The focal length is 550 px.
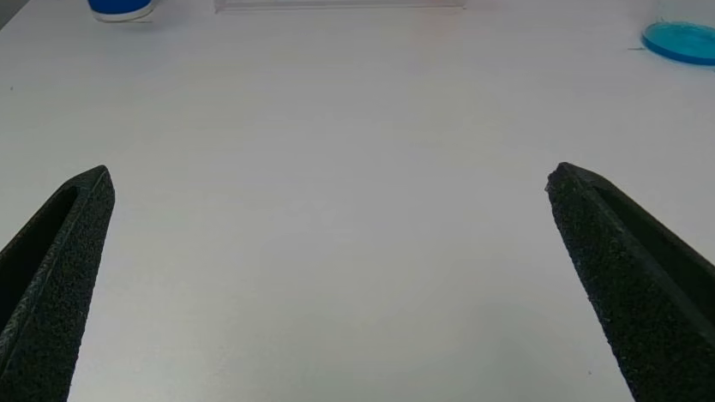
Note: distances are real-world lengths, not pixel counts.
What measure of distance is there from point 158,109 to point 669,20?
1.320 feet

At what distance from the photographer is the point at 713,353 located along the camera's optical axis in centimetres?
7.9

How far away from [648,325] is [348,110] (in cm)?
31.6

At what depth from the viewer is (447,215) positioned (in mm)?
316

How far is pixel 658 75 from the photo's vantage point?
1.467 feet

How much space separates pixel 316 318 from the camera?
0.259 meters

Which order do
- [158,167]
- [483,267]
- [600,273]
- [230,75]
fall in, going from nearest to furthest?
1. [600,273]
2. [483,267]
3. [158,167]
4. [230,75]

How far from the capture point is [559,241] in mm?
304

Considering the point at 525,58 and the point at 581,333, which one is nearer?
the point at 581,333

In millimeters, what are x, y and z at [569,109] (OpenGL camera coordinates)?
(147, 64, -406)

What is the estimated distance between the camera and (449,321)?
0.262m

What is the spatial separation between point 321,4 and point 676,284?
49.0cm

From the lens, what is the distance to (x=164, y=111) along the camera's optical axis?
38.5 cm

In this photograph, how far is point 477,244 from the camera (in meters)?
0.301

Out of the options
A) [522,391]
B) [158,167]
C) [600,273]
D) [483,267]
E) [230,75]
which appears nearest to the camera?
[600,273]

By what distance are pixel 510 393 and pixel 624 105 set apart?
261 mm

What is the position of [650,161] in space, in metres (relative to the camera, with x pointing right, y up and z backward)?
(0.179, 0.025, -0.364)

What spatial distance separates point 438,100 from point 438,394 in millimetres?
232

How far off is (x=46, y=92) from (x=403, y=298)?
12.47 inches

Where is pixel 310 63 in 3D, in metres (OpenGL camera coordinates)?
(-0.038, 0.110, -0.442)

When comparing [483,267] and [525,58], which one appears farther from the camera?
[525,58]

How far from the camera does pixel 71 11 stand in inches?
20.18

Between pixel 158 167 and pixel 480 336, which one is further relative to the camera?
pixel 158 167
